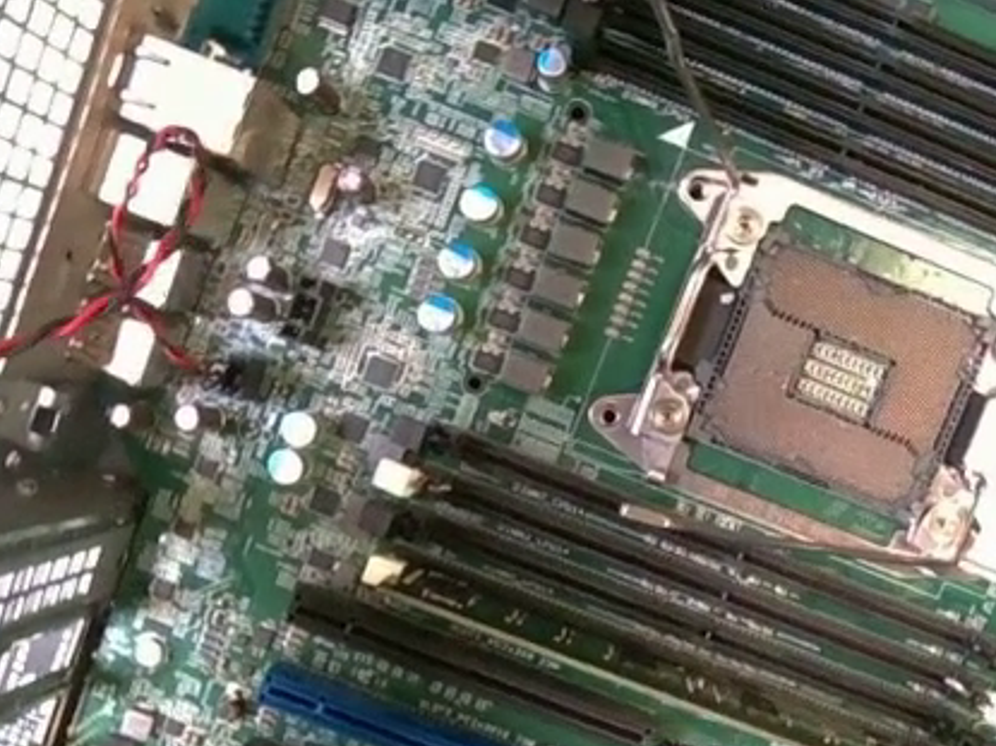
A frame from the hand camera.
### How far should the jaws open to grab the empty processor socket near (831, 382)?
5.7 cm

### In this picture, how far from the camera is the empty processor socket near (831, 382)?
22.1 cm

